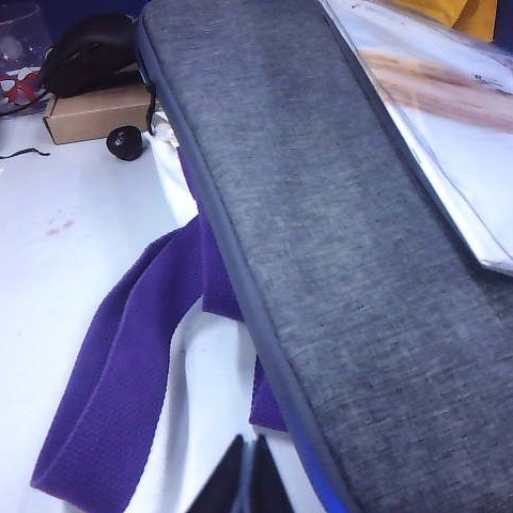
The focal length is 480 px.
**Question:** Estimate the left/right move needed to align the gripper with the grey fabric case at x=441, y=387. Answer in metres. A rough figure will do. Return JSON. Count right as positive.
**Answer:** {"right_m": 0.05}

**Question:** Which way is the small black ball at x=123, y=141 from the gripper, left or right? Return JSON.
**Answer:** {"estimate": "left"}

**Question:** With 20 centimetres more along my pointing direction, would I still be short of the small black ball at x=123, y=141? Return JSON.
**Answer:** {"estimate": true}

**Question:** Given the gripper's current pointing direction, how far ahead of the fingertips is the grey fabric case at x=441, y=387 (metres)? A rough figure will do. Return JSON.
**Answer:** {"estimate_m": 0.04}

